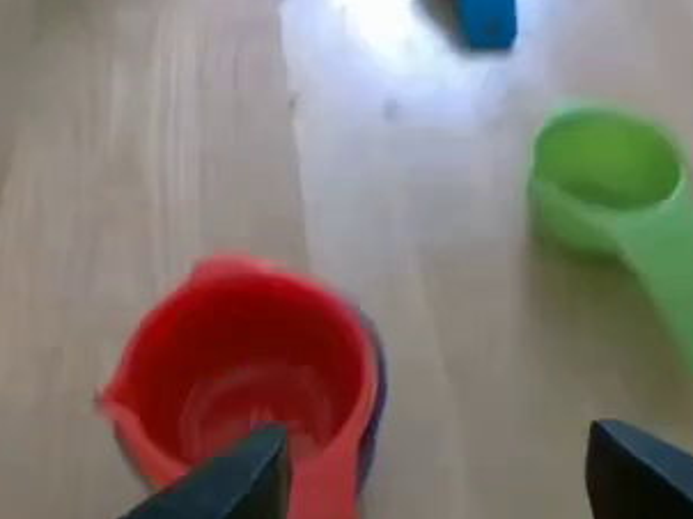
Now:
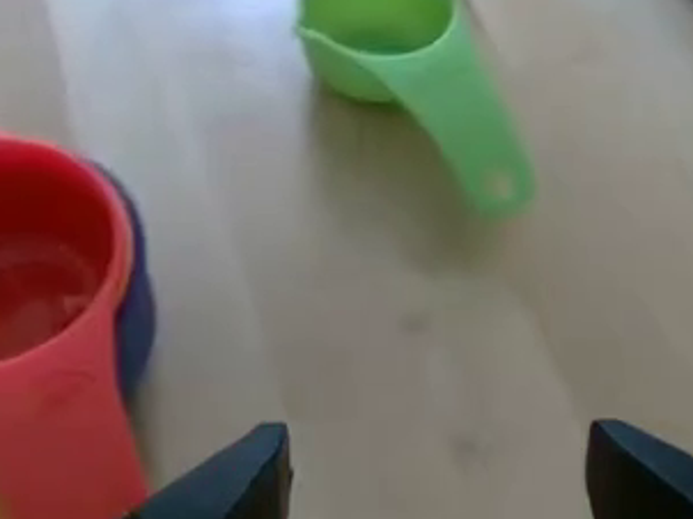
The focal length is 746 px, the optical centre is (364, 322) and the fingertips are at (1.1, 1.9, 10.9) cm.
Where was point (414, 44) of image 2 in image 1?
[636, 200]
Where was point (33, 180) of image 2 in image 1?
[292, 310]
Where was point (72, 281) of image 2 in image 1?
[308, 400]
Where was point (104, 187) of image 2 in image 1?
[353, 323]
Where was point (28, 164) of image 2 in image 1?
[290, 296]
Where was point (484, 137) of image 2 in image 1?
out of view
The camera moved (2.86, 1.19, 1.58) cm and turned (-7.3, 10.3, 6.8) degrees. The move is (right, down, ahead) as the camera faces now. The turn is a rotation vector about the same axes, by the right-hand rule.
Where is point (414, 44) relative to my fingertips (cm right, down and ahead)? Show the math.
In image 1: (636, 200)
Lens distortion: small
With the camera's turn undone = (636, 200) rotated by (7.3, -10.3, -6.8) degrees = (477, 84)
Parallax in x = 477 - 414 = 63 px
Pixels from centre = 477 - 364 = 113 px
Depth = (focal length * move right - pixels from centre * move ahead) / parallax = (746 * 2.86 - 113 * 1.58) / 63 = (2133.56 - 178.54) / 63 = 1955.02 / 63 = 31.0 cm
Right of the camera = (x - centre x) * depth / focal length = (414 - 364) * 31.0 / 746 = 2.1 cm
Down from the camera = (y - centre y) * depth / focal length = (44 - 322) * 31.0 / 746 = -11.6 cm
Offset = (right, down, depth) - fingertips = (2.1, -11.6, 31.0) - (1.1, 1.9, 10.9) = (1.0, -13.5, 20.1) cm
Is that point where the fingertips would close? no
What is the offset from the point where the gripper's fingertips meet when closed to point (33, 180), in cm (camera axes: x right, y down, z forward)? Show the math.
In image 1: (292, 310)
Lens distortion: small
With the camera's turn undone = (292, 310) rotated by (7.3, -10.3, -6.8) degrees = (145, 229)
Parallax in x = 145 - 33 = 112 px
Pixels from centre = 145 - 364 = -219 px
Depth = (focal length * move right - pixels from centre * move ahead) / parallax = (746 * 2.86 - (-219) * 1.58) / 112 = (2133.56 - (-346.02)) / 112 = 2479.58 / 112 = 22.1 cm
Right of the camera = (x - centre x) * depth / focal length = (33 - 364) * 22.1 / 746 = -9.8 cm
Down from the camera = (y - centre y) * depth / focal length = (180 - 322) * 22.1 / 746 = -4.2 cm
Offset = (right, down, depth) - fingertips = (-9.8, -4.2, 22.1) - (1.1, 1.9, 10.9) = (-10.9, -6.1, 11.2) cm
Is that point where the fingertips would close? no
